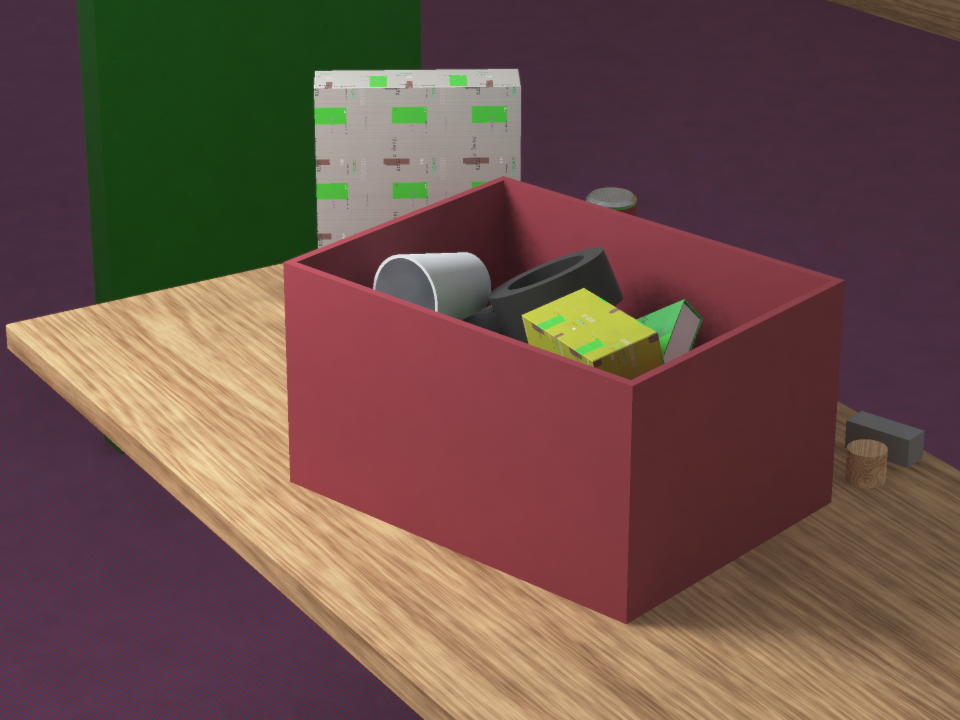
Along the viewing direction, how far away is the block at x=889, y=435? 2.52 m
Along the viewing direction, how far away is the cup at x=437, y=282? 2.41 m
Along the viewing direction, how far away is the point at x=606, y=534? 2.23 m
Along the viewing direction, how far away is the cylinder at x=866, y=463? 2.47 m
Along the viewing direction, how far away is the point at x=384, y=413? 2.37 m
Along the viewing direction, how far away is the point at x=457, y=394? 2.30 m
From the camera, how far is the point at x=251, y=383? 2.69 m
